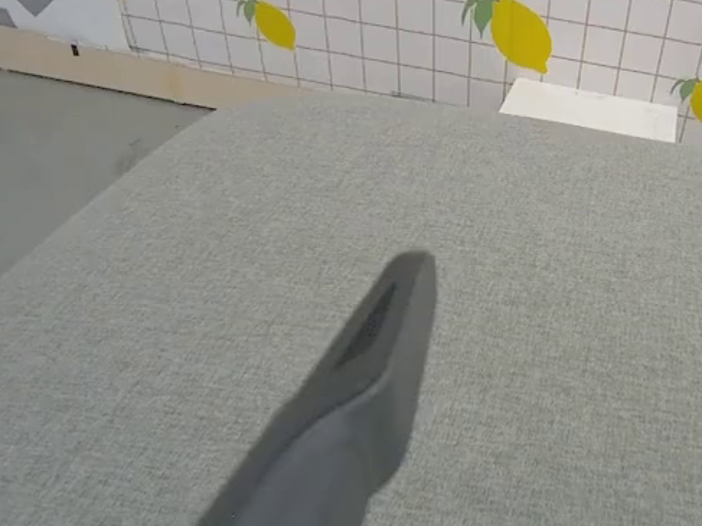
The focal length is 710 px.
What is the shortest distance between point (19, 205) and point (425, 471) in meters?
0.935

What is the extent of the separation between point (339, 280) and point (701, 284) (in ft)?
0.513

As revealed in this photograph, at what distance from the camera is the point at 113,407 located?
27.2 cm

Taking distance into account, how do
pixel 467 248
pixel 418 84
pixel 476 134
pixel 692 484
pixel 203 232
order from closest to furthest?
pixel 692 484 < pixel 467 248 < pixel 203 232 < pixel 476 134 < pixel 418 84

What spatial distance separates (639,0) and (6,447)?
0.783m

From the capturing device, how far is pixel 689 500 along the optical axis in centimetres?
20.8

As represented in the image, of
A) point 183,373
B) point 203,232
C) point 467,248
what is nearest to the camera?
point 183,373

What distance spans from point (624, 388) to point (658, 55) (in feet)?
2.318

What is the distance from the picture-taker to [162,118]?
3.870 feet

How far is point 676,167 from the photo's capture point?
1.190 ft

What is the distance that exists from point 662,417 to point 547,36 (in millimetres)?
731

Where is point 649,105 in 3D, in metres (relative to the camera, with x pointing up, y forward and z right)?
(0.207, 0.852, 0.381)

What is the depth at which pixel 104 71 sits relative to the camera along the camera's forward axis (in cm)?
120.5

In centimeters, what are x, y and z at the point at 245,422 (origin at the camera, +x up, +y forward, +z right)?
(-5.3, 25.8, -3.4)

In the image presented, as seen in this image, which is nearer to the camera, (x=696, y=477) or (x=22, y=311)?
(x=696, y=477)

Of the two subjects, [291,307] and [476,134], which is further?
[476,134]

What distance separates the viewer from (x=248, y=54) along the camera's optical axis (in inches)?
42.20

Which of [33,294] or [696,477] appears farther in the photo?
[33,294]

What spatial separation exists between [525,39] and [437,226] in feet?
2.083

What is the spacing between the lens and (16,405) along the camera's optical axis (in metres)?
0.280

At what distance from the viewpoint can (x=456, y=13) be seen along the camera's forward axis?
897 mm

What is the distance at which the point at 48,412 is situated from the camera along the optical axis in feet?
0.898

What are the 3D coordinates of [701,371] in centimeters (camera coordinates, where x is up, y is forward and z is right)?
(-4.2, 24.6, 13.0)
